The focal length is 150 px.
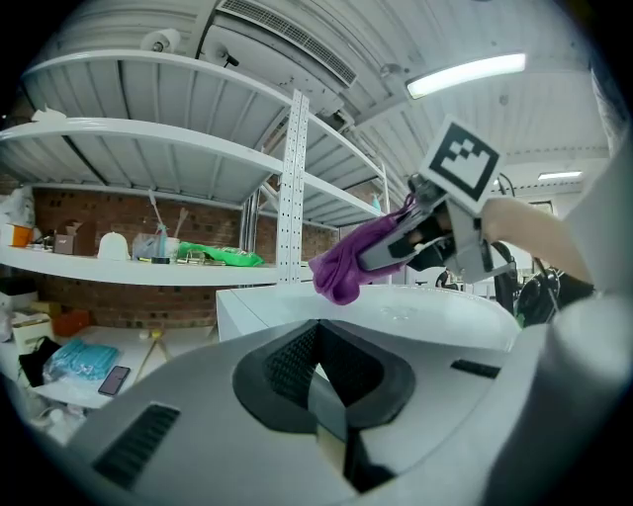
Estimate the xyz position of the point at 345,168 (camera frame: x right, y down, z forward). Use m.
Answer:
(0.254, -0.712, 1.200)

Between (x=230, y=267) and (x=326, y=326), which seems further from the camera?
(x=230, y=267)

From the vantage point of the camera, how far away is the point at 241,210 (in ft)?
3.172

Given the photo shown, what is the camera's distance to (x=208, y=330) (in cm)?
77.5

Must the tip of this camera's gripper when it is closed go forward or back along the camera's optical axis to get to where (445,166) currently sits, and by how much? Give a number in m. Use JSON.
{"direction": "back", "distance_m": 0.020}

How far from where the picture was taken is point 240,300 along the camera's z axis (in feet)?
0.748

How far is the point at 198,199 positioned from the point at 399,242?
3.548ft

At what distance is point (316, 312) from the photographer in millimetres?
190

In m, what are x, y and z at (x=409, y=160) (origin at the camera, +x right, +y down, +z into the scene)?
(1.739, -1.668, 2.277)

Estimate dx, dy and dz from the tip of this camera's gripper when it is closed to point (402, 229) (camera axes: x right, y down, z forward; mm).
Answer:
(78, -74, 28)

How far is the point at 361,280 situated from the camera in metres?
0.191

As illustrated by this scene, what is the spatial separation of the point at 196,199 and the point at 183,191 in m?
0.096

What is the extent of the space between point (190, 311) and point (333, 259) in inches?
43.66

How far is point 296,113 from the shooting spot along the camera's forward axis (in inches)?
23.29

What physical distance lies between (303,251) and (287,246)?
88.2 cm

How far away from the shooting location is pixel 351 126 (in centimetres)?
140.4

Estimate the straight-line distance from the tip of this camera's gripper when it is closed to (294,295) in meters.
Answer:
0.182

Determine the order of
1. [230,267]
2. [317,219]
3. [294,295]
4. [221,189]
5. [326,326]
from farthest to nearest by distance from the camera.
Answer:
[317,219], [221,189], [230,267], [294,295], [326,326]

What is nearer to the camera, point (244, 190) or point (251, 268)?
point (251, 268)

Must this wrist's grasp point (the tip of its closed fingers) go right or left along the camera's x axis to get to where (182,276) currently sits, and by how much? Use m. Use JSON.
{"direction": "left", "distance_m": 0.359}

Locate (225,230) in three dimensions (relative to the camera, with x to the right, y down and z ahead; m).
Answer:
(-0.649, -0.136, 0.963)

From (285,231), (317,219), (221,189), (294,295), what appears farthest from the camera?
(317,219)

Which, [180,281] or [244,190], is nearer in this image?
[180,281]

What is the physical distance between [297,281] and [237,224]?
74.4cm

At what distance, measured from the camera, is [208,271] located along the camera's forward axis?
1.197 feet

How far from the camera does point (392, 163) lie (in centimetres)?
245.4

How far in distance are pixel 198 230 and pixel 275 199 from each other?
63.0cm
